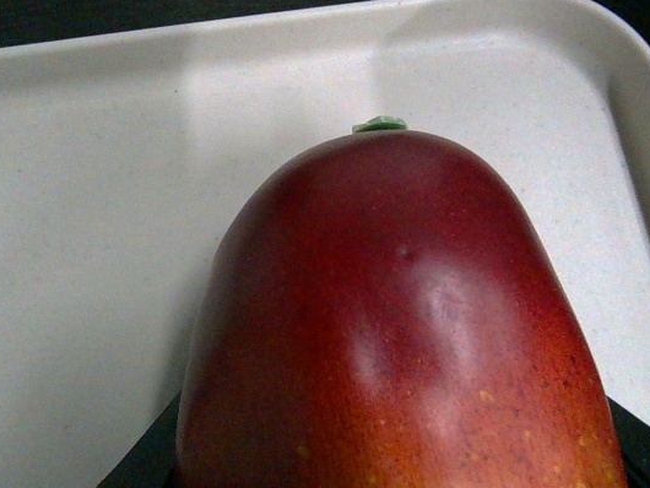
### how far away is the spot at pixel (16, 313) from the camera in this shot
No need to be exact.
It's roughly 12 centimeters from the lens.

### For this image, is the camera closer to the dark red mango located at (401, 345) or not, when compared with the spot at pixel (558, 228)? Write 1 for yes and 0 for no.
1

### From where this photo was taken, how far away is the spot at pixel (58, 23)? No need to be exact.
Roughly 13 centimeters from the viewpoint.

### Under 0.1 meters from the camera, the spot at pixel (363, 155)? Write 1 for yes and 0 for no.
1

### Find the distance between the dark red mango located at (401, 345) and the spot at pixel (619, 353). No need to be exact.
I get 7 centimeters.

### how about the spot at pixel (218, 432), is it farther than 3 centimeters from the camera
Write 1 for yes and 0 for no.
1

